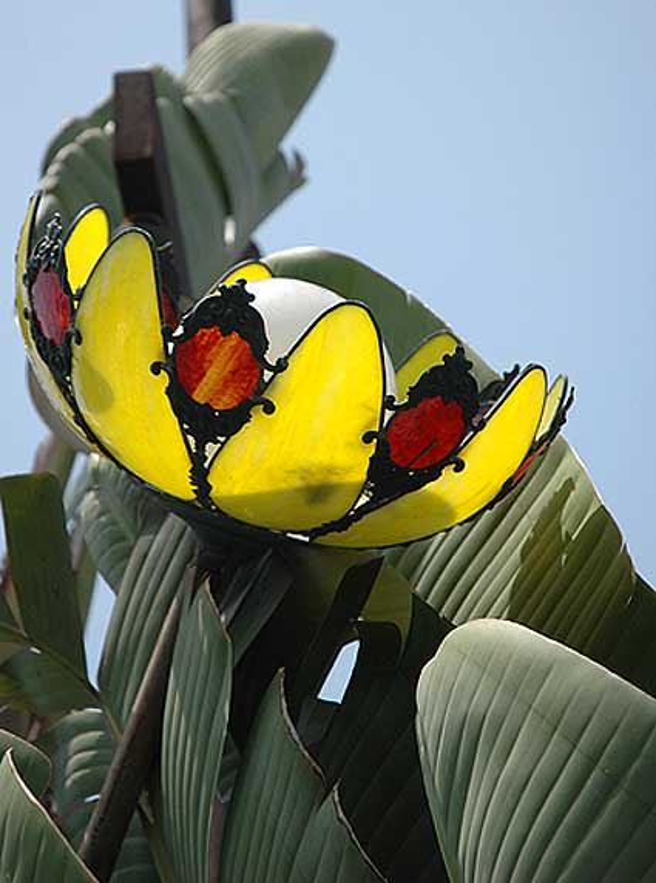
Query: Tell me how far into the scene the spot at pixel (x=514, y=420) sits, measured from the camera. I need it in m. Format: JSON
Result: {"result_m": 1.95}
Query: Report the depth value at the green banana leaf at (x=520, y=533). I need it in m. Format: JSON
Result: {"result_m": 2.10}
Query: Which of the spot at pixel (x=298, y=582) and the spot at pixel (x=511, y=649) is the camera farther from? Format: JSON
Result: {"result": "spot at pixel (x=298, y=582)"}
Query: Please tell me the depth of the plant stem at (x=133, y=757) as seen from the camera. I need it in m. Format: JSON
Result: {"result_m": 1.99}
Query: What's the distance from my viewpoint to the stained glass lamp? I need it in m. Format: JSON
Result: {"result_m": 1.83}
Query: Find the distance between the plant stem at (x=133, y=757) and the stained glass lamp at (x=267, y=394). I need it in m. Format: JSON
Result: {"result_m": 0.36}
Query: Depth to the spot at pixel (x=136, y=658), please. I need it in m. Format: JSON
Result: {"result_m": 2.19}
Query: Judging from the image, how far is the green banana leaf at (x=520, y=533) from the spot at pixel (x=298, y=582)? I need it in m. Format: JSON
Result: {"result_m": 0.23}
